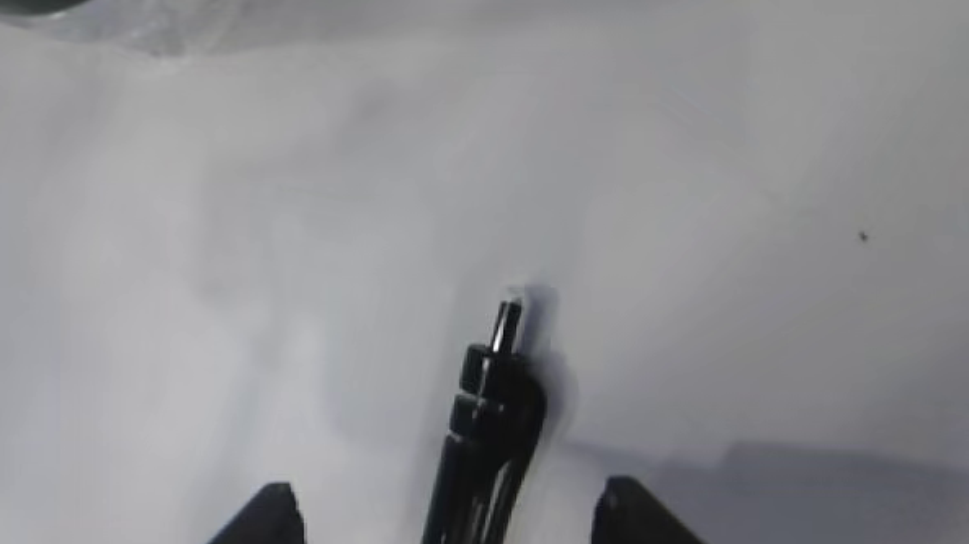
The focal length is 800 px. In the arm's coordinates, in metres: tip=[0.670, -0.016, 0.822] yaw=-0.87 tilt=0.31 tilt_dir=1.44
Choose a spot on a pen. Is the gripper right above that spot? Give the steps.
Pen: at (499, 405)
Going straight down, the gripper lands at: (462, 459)
Gap right in the image ≈ 0.006 m
Gap up in the image ≈ 0.010 m
Image right, in the arm's axes = (cos(yaw), sin(yaw)) = (cos(-0.87), sin(-0.87)) = (0.645, -0.764)
Image up, in the arm's axes = (-sin(yaw), cos(yaw)) = (0.764, 0.645)
Move = gap right × image right + gap up × image up = 0.006 × (0.645, -0.764) + 0.010 × (0.764, 0.645) = (0.012, 0.002) m
New position = tip + move = (0.670, -0.016) + (0.012, 0.002) = (0.682, -0.014) m
Length of the move = √(0.012² + 0.002²) = 0.012 m
Lined up (within 0.02 m)? 0.012 < 0.02, so yes
